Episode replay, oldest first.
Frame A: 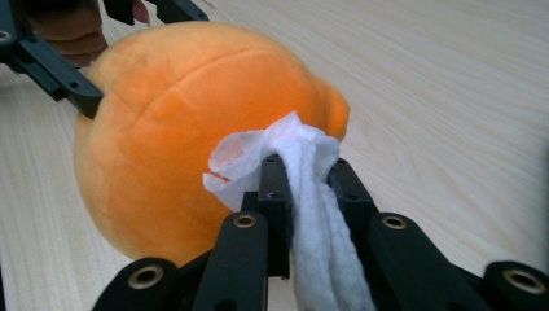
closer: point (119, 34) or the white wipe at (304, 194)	The white wipe at (304, 194).
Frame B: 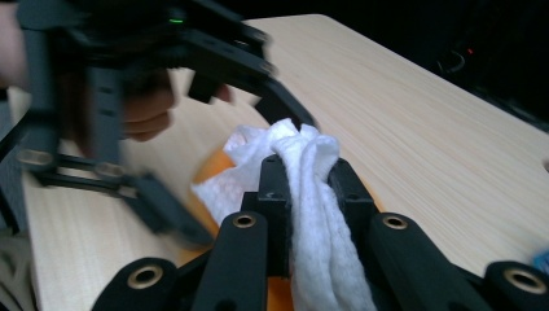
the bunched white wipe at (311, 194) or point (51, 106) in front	The bunched white wipe at (311, 194).
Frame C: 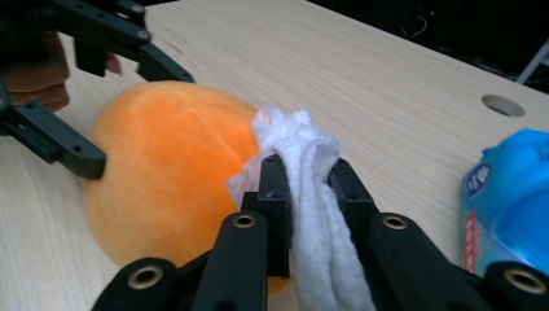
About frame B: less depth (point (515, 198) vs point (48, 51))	Point (48, 51).
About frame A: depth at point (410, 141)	0.21m.
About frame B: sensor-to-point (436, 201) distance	0.28m.
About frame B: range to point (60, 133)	0.11m.
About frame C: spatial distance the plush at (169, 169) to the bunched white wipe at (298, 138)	0.05m.
